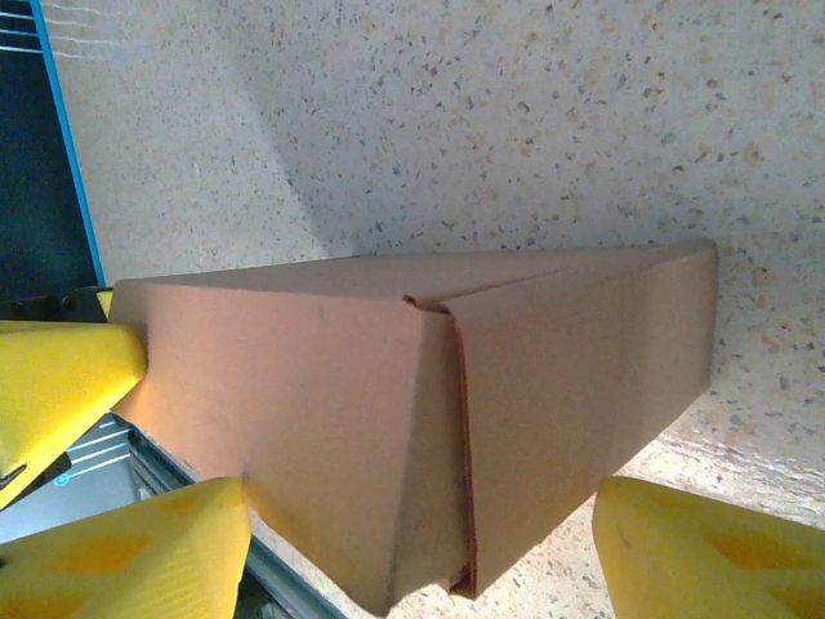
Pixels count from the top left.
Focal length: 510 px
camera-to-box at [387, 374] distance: 68 mm
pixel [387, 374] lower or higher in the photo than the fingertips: higher
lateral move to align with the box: left by 5 mm
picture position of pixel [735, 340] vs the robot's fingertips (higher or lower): higher
